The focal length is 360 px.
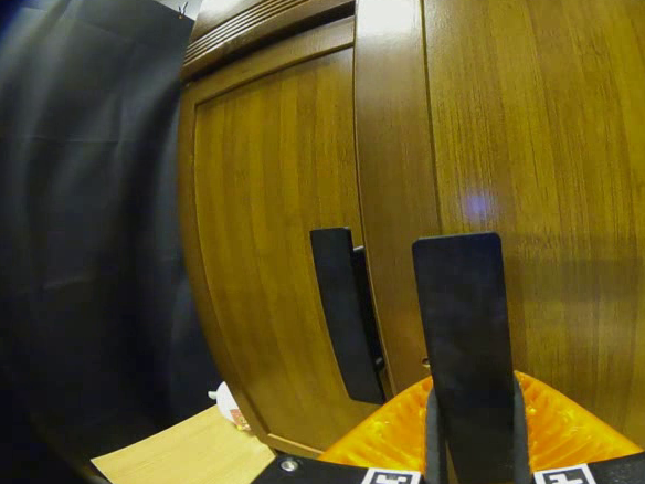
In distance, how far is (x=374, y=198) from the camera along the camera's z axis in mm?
191

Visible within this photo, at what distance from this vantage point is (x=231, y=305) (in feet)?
1.283

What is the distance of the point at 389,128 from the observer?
185 mm

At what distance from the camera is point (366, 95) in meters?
0.190

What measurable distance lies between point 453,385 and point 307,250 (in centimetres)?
20.5

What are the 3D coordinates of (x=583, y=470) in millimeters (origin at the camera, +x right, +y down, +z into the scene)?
(54, 69, 53)

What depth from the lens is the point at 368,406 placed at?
31.3 cm

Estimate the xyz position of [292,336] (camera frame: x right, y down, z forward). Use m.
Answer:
(-0.036, 0.104, 0.345)

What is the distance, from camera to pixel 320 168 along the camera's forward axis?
0.945 feet

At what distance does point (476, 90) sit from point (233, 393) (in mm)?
496

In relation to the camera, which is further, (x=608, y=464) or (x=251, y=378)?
(x=251, y=378)

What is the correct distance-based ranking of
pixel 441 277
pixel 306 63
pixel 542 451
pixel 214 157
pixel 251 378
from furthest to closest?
1. pixel 251 378
2. pixel 214 157
3. pixel 306 63
4. pixel 441 277
5. pixel 542 451

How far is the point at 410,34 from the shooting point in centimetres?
17.6

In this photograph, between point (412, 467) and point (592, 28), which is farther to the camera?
point (592, 28)

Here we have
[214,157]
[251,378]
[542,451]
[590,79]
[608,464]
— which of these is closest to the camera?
[608,464]

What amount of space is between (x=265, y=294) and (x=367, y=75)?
248 mm

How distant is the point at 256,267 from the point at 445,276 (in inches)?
10.12

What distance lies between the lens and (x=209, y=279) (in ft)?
1.325

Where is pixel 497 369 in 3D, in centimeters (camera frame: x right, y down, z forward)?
(6.1, 5.7, 11.4)

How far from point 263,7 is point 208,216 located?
254 mm

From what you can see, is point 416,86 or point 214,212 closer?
point 416,86

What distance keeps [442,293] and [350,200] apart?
0.548 ft

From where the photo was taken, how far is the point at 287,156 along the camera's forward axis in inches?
12.06
